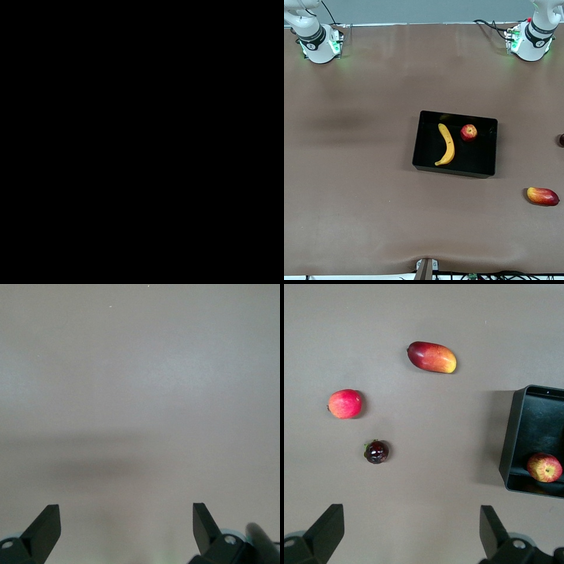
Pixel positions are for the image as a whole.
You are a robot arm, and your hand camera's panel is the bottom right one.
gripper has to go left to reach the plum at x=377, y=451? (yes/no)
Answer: yes
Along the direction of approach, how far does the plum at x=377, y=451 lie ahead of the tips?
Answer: 42 centimetres
